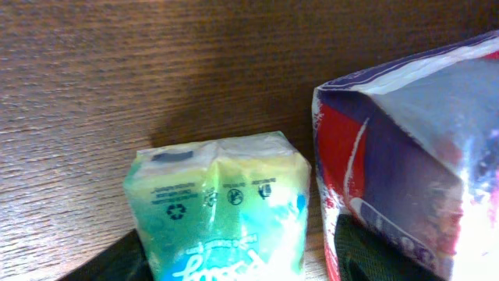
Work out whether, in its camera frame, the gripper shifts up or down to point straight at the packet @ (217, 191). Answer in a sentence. In my own camera frame, to point at the packet @ (217, 191) I have to go up.
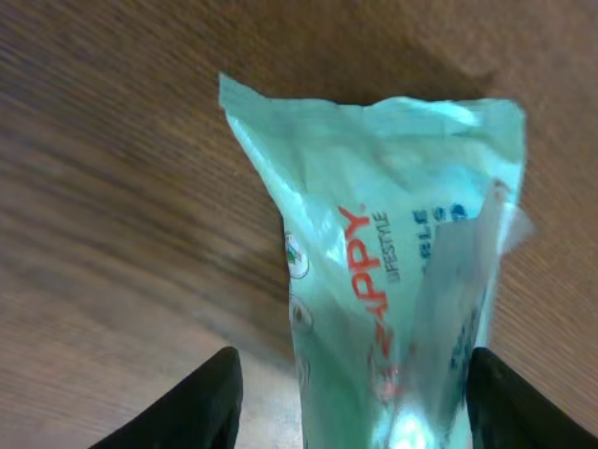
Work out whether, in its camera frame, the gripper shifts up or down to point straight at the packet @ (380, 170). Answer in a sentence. In my own camera frame, to point at the packet @ (380, 170) I have to go up.
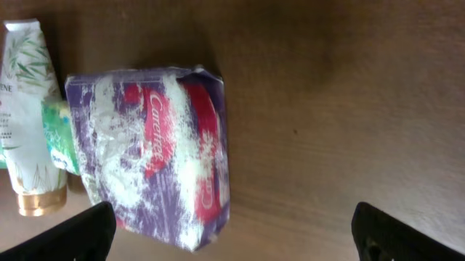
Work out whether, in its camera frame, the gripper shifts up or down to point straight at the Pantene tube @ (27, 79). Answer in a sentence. In my own camera frame, to point at the Pantene tube I have to go up.
